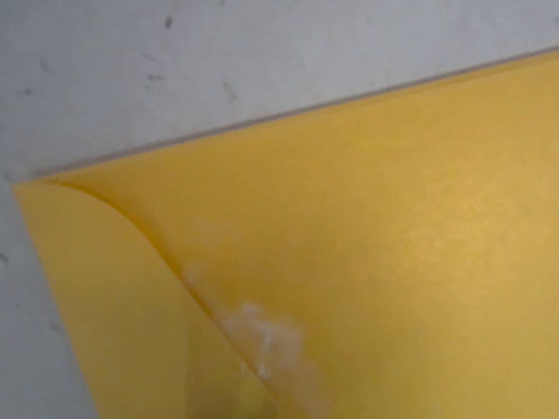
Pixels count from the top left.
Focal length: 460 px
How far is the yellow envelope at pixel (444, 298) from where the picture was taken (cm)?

8.9 cm

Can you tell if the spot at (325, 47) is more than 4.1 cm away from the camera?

yes

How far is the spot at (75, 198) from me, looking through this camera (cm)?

8.1 cm

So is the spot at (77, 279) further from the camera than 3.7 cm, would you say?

yes

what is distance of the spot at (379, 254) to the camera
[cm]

8.6 cm

